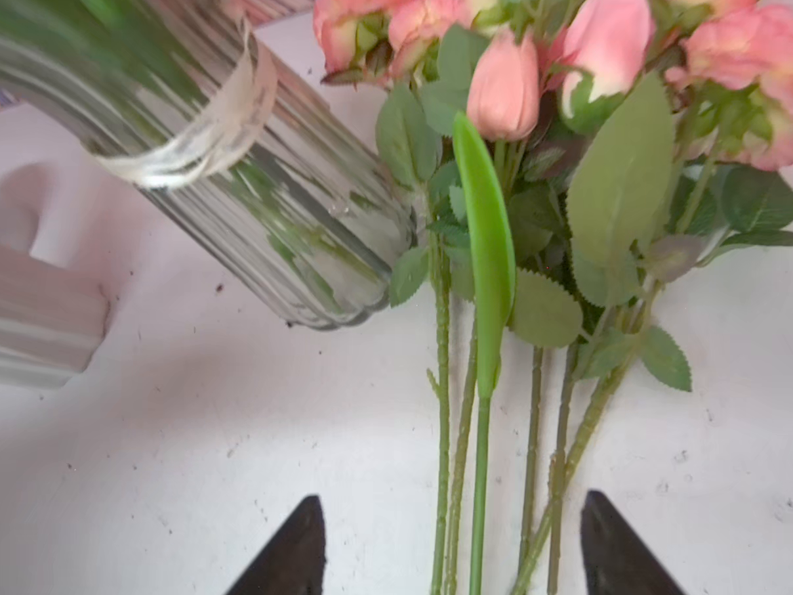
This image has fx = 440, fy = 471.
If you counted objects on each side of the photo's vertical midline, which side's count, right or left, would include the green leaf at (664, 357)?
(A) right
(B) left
(A)
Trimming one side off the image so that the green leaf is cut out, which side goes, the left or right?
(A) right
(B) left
(A)
